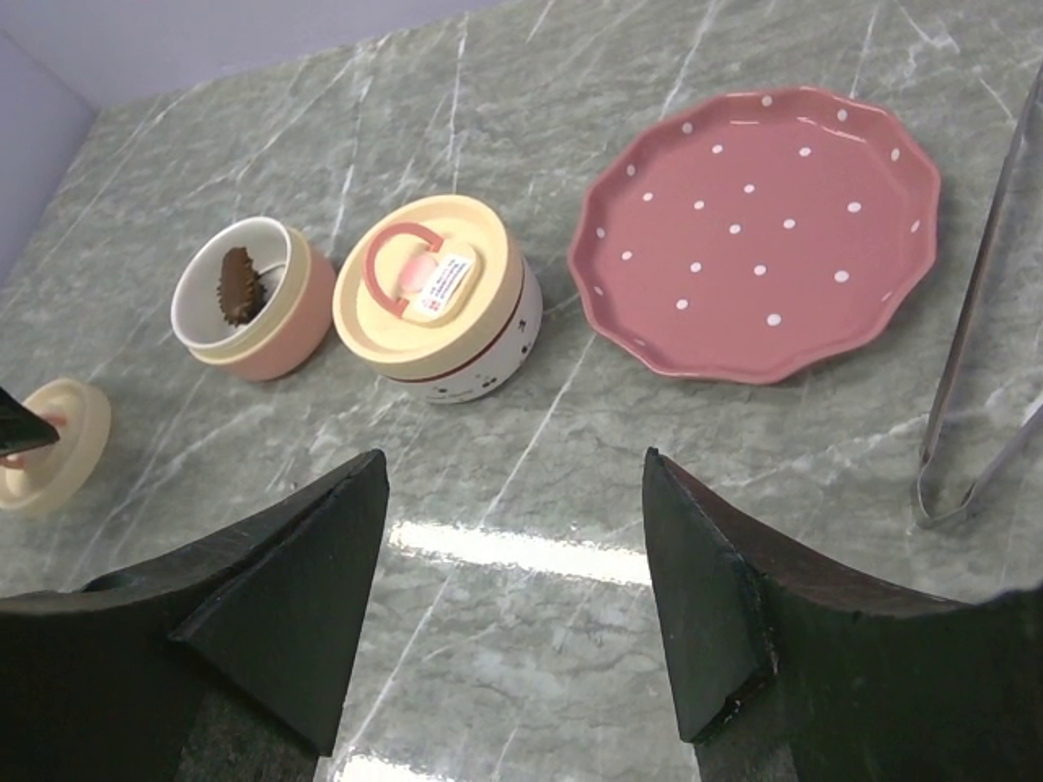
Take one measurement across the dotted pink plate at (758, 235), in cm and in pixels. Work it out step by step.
Actual size ≈ 19.2 cm
Opposite edges: (585, 308), (930, 161)
Apparent size = √((930 − 585)² + (308 − 161)²) = 375 px
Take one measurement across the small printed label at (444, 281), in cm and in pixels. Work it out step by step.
Actual size ≈ 3.9 cm
Opposite edges: (424, 313), (461, 255)
Apparent size = √((461 − 424)² + (313 − 255)²) = 69 px
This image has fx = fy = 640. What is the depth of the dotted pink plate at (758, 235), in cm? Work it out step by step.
Depth = focal length × actual size ÷ apparent size = 640 × 19.2 ÷ 375 = 32.8 cm
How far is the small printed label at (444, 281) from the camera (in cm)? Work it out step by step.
Depth = focal length × actual size ÷ apparent size = 640 × 3.9 ÷ 69 = 36.2 cm
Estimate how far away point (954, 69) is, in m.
0.368
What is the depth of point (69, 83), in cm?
79.2
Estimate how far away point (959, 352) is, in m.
0.305
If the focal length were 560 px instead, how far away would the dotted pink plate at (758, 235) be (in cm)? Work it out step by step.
Depth = focal length × actual size ÷ apparent size = 560 × 19.2 ÷ 375 = 28.7 cm
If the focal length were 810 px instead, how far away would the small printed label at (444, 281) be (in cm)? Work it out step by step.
Depth = focal length × actual size ÷ apparent size = 810 × 3.9 ÷ 69 = 45.8 cm
